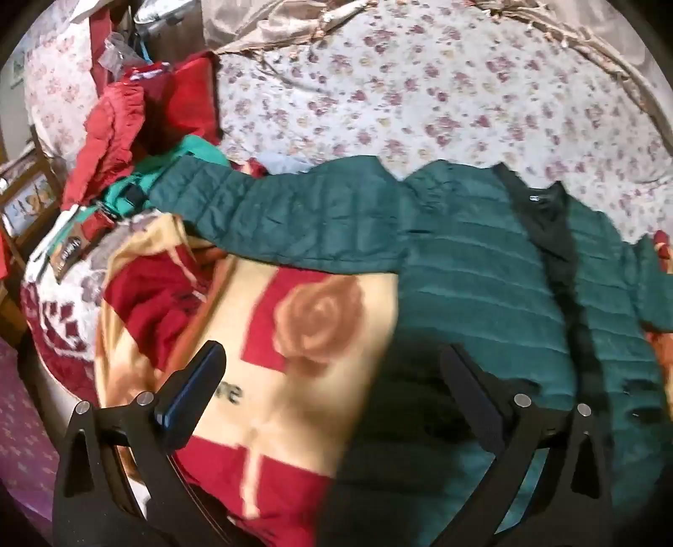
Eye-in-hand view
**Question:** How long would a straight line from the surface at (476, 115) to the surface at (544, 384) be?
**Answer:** ~467 millimeters

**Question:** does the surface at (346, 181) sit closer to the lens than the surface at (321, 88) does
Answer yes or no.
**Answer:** Yes

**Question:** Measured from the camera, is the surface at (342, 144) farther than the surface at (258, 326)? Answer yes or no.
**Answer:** Yes

